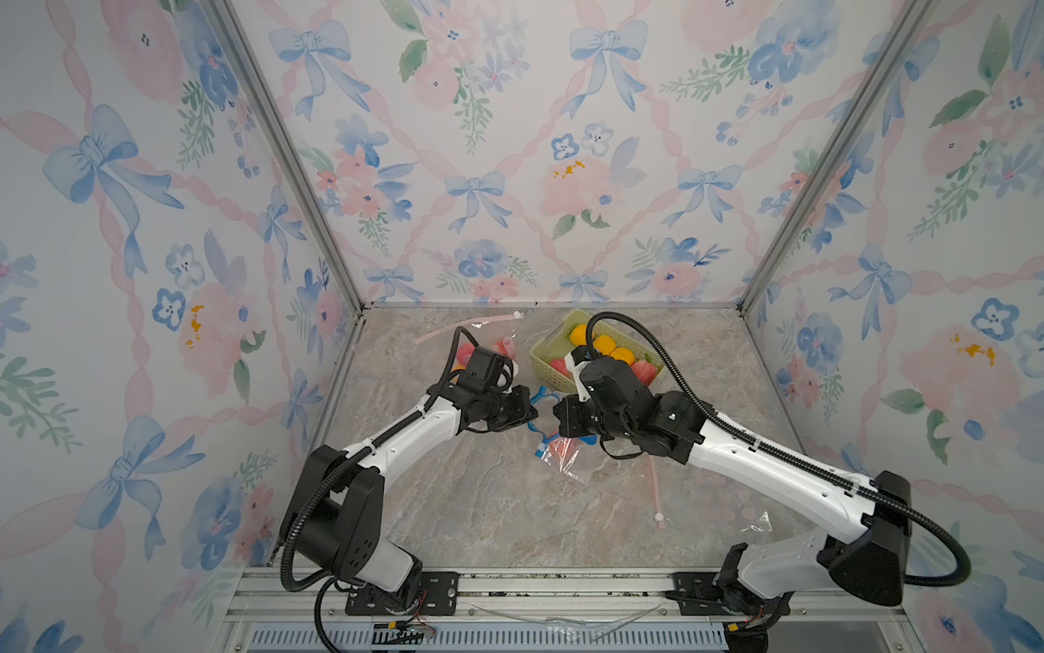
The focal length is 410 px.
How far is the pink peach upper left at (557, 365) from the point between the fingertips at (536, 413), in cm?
18.3
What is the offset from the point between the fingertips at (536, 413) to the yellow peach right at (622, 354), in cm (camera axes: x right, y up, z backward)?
22.4, 12.2, -18.1
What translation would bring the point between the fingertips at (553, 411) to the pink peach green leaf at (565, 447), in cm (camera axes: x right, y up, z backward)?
2.2, -6.8, -0.8
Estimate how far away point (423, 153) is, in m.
0.917
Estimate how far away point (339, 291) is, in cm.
117.2
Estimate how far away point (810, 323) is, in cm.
99.8
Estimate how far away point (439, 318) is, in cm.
119.9
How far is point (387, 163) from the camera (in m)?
0.927
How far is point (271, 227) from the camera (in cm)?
86.3
